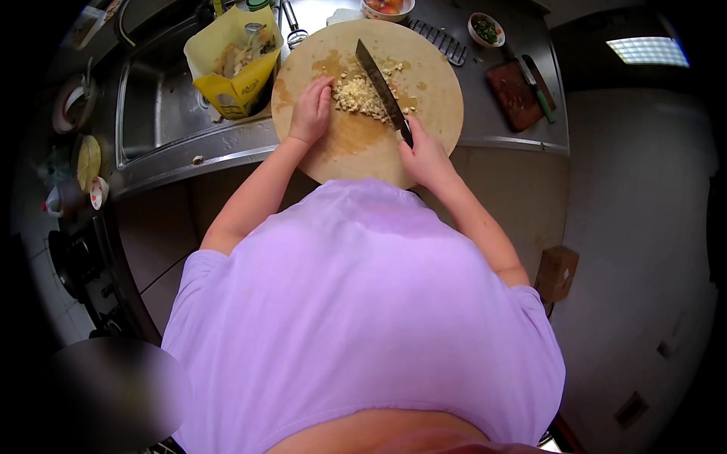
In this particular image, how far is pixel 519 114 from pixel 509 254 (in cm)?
43.4

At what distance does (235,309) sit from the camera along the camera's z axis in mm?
152

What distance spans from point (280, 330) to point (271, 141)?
17.14 inches

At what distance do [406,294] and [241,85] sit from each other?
0.463 meters

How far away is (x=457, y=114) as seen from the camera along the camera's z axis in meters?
0.436

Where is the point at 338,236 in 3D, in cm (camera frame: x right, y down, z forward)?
(-3.0, 0.8, 23.6)

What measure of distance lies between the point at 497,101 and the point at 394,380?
644 mm

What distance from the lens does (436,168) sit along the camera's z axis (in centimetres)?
33.8

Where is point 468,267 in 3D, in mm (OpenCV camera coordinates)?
(100, 39, 217)

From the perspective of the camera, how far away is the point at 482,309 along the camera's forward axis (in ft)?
0.609

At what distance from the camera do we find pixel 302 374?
0.420 feet

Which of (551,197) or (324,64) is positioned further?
(551,197)

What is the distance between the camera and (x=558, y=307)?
5.063 ft

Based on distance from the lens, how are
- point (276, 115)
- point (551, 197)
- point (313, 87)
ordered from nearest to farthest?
point (313, 87) < point (276, 115) < point (551, 197)

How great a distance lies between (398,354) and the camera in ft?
0.493

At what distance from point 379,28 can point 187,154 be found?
538 millimetres

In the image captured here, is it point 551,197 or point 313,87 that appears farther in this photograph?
point 551,197

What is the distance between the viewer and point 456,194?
1.085 ft

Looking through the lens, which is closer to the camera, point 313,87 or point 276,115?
point 313,87

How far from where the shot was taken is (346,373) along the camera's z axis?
135 mm

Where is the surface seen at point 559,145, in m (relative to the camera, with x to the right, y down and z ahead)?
(0.617, -0.267, 0.532)

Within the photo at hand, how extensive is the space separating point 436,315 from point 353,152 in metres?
0.347

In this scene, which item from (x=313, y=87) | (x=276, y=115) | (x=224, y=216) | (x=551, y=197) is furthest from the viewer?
(x=551, y=197)
